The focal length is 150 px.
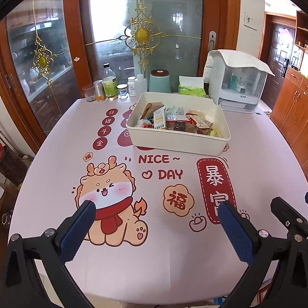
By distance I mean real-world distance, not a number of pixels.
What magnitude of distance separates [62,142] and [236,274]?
2.391 ft

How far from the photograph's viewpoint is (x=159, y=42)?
577 millimetres

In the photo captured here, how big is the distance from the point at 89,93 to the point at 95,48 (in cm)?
25.4

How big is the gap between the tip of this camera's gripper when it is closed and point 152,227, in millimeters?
227

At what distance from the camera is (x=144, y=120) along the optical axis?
0.480m

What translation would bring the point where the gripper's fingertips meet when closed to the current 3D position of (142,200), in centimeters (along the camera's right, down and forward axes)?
(-3.1, 7.8, 23.2)

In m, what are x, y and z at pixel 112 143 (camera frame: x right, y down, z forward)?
(-0.144, -0.036, 0.497)

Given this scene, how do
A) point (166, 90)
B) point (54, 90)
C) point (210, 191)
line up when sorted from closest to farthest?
1. point (210, 191)
2. point (166, 90)
3. point (54, 90)

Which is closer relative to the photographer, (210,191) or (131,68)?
(210,191)

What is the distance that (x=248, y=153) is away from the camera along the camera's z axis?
45.8 centimetres

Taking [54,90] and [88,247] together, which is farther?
[54,90]

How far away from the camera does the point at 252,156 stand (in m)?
0.448

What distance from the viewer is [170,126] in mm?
457

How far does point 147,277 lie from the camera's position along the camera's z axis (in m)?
0.231

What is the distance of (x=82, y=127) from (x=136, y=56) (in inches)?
17.76

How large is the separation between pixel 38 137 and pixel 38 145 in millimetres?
82

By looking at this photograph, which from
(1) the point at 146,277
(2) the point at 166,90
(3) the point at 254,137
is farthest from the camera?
(2) the point at 166,90

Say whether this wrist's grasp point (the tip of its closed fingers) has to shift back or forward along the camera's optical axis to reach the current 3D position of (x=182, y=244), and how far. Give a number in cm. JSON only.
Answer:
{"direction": "forward", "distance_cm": 15.2}

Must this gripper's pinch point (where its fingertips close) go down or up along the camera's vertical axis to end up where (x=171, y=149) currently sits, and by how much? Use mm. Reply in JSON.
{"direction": "up", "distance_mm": 55}

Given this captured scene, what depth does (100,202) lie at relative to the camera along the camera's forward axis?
0.355 metres

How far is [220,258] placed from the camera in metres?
0.249

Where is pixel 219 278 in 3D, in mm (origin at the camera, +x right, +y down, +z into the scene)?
(151, 281, 215)

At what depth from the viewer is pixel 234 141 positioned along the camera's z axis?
501 mm

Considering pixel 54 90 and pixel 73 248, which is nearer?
pixel 73 248

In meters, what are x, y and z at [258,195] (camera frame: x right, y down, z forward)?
(0.318, 0.123, 0.348)

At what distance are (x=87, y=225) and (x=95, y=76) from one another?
0.840m

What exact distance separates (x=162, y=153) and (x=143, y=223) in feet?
0.743
